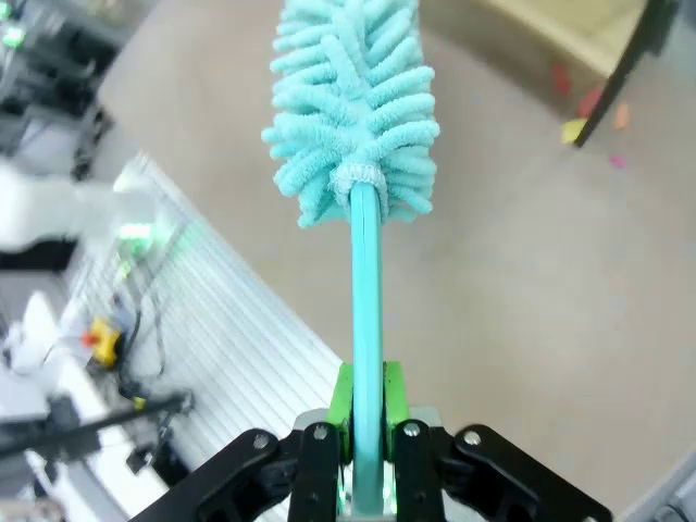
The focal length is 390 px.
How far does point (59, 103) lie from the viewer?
62.33 inches

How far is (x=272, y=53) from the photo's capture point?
52.3 cm

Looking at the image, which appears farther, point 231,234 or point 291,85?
point 231,234

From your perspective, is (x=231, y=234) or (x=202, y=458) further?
(x=202, y=458)

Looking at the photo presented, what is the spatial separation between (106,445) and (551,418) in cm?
85.9

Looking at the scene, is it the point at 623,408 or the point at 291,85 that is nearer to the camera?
the point at 291,85

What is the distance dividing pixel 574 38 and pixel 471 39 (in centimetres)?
21.3

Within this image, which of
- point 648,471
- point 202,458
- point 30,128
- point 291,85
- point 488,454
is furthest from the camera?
point 30,128

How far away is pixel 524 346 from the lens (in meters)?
0.41

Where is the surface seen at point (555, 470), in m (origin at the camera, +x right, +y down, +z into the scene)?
(0.258, 0.248, 0.393)

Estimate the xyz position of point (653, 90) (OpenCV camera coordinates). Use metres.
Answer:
(0.394, -0.229, 0.355)

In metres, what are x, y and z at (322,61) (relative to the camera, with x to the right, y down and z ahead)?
(-0.009, -0.079, 0.136)

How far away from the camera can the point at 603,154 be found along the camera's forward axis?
0.38 metres

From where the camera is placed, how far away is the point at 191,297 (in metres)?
0.73

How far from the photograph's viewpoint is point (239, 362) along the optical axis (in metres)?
0.69

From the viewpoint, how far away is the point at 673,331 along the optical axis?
35.0cm

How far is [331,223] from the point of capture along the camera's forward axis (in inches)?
19.35

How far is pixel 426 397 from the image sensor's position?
1.474 ft

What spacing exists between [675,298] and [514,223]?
230mm

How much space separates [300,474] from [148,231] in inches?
30.32

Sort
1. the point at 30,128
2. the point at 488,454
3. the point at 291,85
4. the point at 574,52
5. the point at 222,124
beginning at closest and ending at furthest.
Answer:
the point at 488,454, the point at 291,85, the point at 574,52, the point at 222,124, the point at 30,128

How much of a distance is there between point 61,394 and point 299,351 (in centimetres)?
62.8

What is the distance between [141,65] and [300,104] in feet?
2.30
